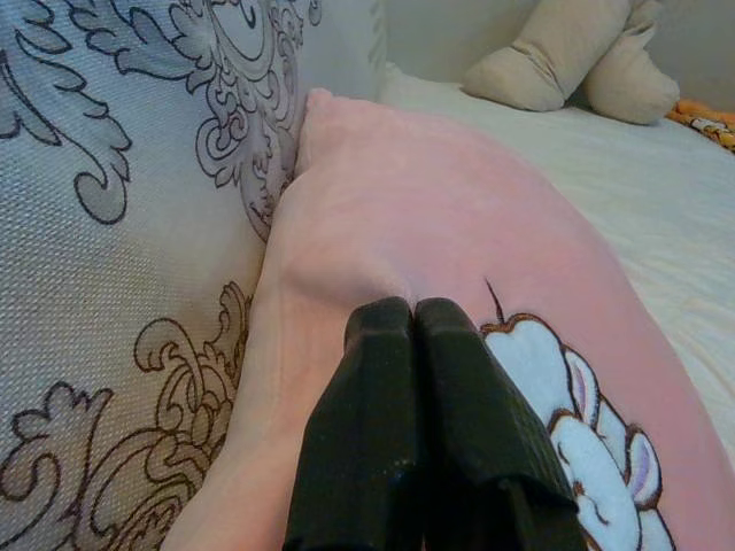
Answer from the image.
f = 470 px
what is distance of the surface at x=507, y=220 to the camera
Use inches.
8.0 inches
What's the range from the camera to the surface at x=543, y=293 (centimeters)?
16.7 centimeters
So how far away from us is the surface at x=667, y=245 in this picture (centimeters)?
62.4 centimeters
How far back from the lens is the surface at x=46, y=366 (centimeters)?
12.6 centimeters
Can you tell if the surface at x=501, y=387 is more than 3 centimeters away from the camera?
Yes
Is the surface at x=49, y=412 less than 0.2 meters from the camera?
Yes
